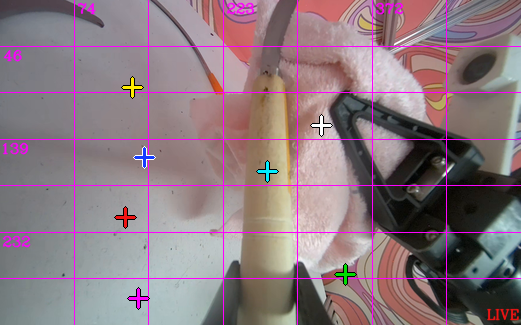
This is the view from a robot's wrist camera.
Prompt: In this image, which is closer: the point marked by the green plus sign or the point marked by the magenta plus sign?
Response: The point marked by the magenta plus sign, I think.

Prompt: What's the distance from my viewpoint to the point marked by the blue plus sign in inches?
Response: Depth: 9.0 inches.

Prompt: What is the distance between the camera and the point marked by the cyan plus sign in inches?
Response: About 3.5 inches.

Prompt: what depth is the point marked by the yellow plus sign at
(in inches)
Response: About 9.6 inches from the camera.

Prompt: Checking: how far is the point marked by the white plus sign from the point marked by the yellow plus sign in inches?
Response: Looks like 9.5 inches.

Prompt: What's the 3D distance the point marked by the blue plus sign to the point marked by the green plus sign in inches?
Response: roughly 27.8 inches

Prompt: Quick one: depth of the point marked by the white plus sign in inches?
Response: It's roughly 4.6 inches from the lens.

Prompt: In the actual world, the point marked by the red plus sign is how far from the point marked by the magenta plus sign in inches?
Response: approx 2.8 inches

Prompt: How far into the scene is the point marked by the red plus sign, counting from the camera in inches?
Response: Depth: 7.6 inches.

